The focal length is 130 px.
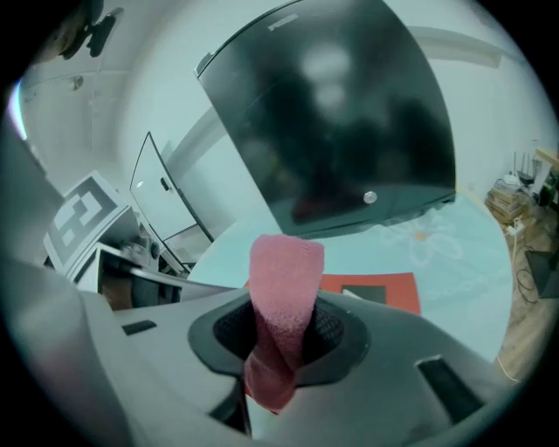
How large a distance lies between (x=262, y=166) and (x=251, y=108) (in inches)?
4.10

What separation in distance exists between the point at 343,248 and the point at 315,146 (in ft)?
0.608

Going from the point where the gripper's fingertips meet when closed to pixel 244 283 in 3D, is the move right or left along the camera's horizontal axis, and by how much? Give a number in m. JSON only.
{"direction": "left", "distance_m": 0.070}

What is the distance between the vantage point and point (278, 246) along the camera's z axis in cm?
7.3

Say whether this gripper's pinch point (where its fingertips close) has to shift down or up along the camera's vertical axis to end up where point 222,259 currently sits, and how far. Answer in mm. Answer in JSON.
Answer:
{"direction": "down", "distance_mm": 78}

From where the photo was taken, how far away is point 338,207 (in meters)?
0.223

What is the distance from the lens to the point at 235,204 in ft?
3.565

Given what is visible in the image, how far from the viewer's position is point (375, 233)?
0.211 meters

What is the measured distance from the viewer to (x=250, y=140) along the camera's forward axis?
8.45 inches

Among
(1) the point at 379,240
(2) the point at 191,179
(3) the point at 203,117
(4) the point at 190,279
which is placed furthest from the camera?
(2) the point at 191,179

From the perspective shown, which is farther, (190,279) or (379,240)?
(190,279)

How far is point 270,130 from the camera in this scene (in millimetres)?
194

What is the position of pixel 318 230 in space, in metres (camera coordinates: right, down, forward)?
(0.081, 0.019, 0.264)

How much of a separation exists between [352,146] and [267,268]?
0.205 metres

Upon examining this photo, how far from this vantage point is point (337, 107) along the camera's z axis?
0.144 metres

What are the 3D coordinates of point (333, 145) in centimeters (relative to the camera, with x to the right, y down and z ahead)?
(8.2, -11.5, 17.5)

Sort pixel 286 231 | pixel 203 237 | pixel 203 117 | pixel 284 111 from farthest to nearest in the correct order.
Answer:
pixel 203 237
pixel 203 117
pixel 286 231
pixel 284 111

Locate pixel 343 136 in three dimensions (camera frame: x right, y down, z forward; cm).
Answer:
(9.5, -12.5, 16.4)

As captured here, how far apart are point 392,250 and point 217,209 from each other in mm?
1288

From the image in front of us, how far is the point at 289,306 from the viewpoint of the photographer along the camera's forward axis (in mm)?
65

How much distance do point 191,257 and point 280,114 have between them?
236.2 centimetres

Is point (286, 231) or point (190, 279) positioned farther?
point (190, 279)

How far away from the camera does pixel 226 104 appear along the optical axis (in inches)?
7.29

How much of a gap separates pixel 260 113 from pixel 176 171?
140.2 cm

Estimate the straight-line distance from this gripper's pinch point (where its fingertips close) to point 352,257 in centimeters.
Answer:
16.3

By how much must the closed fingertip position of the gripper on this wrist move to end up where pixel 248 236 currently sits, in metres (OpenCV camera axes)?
(-0.109, 0.004, 0.381)

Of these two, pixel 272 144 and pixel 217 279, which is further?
pixel 217 279
